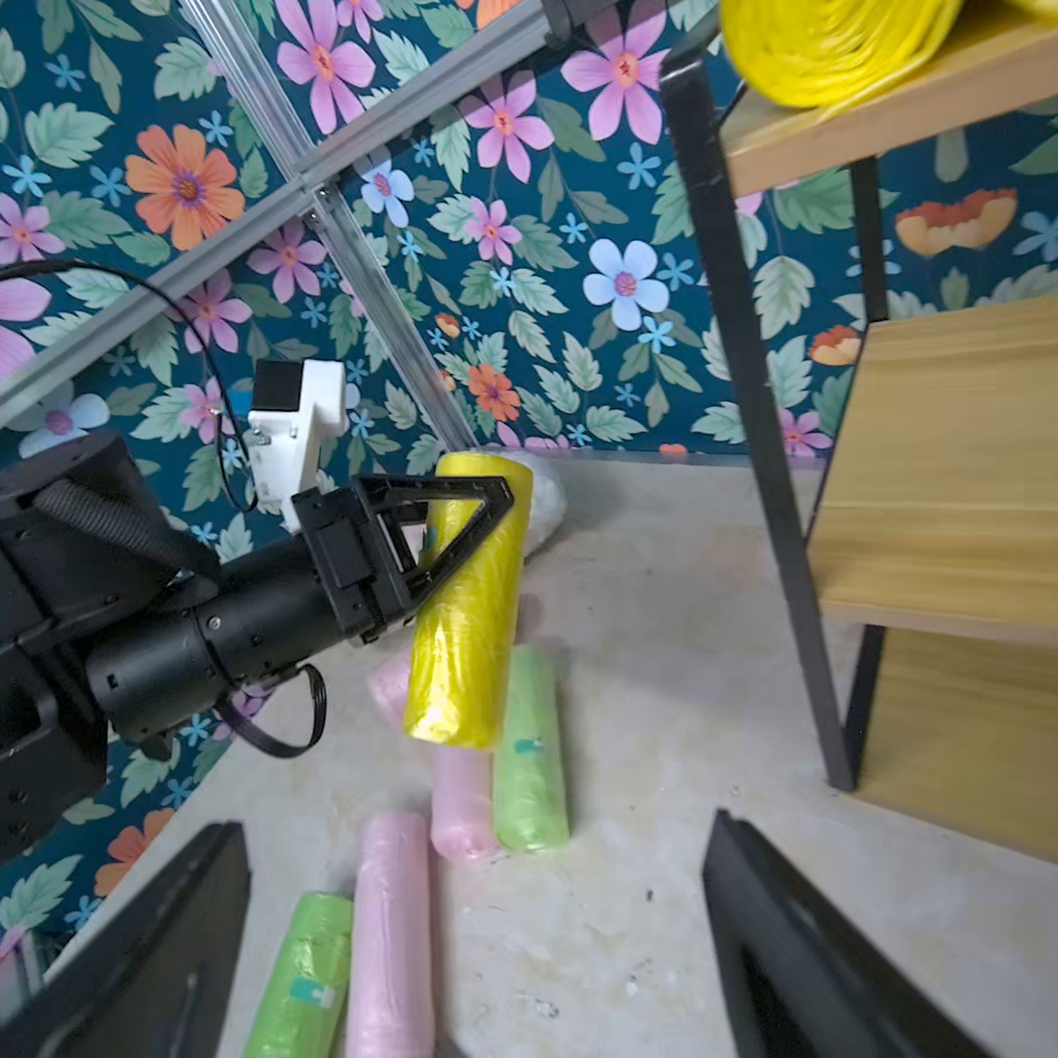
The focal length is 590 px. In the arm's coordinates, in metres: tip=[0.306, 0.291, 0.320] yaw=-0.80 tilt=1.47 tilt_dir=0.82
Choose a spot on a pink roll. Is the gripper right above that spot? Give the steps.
Pink roll: pixel (391, 934)
Where the gripper would land: below the image
Gap right in the image ≈ -0.189 m
Gap up in the image ≈ 0.126 m
Image right, in the arm's axes = (cos(yaw), sin(yaw)) = (cos(-0.80), sin(-0.80)) = (0.697, -0.717)
Image up, in the arm's axes = (-sin(yaw), cos(yaw)) = (0.717, 0.697)
Move = gap right * image right + gap up * image up = -0.189 * (0.697, -0.717) + 0.126 * (0.717, 0.697) = (-0.041, 0.223) m
Target = tip + move = (0.306, 0.291) + (-0.041, 0.223) = (0.265, 0.514) m
Distance to move = sqrt((-0.041)^2 + 0.223^2) = 0.227 m
Lined up (within 0.02 m)? 0.227 >= 0.02, so no
